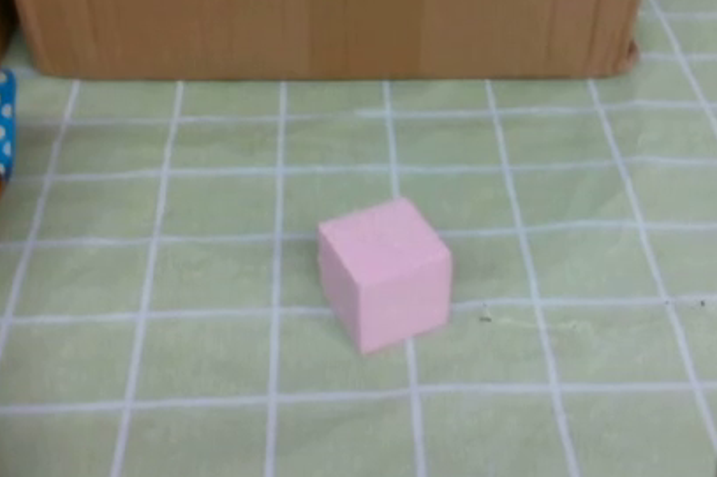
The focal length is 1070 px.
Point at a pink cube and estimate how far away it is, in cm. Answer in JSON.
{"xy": [383, 271], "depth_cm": 36.6}
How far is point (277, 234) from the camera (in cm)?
43.2
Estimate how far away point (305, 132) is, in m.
0.483
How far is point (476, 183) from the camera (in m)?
0.458
